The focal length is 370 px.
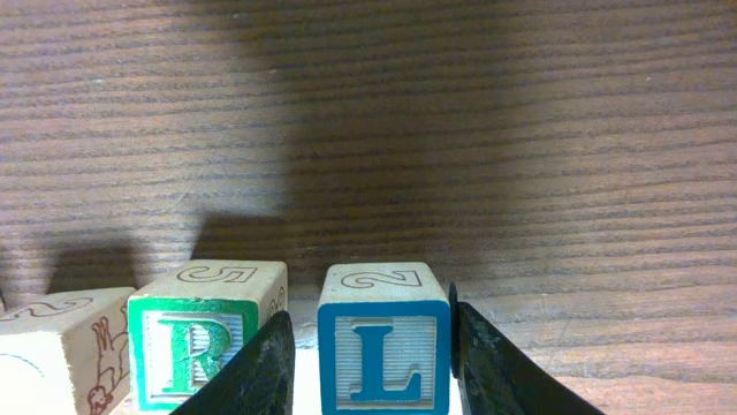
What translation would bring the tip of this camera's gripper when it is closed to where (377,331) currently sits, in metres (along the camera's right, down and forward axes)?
(0.003, -0.008, -0.014)

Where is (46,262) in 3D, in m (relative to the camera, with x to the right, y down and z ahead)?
(-0.096, 0.017, 0.112)

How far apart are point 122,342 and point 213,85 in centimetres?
7.5

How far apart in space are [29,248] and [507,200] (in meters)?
0.14

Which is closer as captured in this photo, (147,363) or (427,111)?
(147,363)

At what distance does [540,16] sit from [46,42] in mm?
138

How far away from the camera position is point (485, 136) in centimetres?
10.7

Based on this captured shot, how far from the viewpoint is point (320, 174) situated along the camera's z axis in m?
0.11

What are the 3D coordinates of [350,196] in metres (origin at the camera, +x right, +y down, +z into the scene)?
(-0.004, -0.003, 0.109)

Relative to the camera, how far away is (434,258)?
0.11m

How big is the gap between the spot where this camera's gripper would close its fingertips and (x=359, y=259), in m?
0.03

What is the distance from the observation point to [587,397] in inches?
4.63

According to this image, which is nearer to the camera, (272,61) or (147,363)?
(147,363)

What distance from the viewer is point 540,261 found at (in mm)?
112

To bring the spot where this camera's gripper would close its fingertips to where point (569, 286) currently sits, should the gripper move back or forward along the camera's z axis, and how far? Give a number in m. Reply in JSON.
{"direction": "forward", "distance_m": 0.018}

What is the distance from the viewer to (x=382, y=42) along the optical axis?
104mm

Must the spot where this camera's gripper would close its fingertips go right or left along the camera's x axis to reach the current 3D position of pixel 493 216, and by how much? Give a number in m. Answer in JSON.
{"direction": "right", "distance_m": 0.038}

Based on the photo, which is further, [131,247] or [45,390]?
[131,247]

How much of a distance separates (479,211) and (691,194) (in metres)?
0.06

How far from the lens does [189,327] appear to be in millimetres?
83

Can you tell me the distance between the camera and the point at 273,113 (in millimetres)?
106

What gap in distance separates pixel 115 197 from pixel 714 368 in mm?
191

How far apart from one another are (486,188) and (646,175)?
0.05 metres

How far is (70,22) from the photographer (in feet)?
0.34

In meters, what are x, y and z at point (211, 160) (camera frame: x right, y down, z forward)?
(-0.044, -0.013, 0.108)
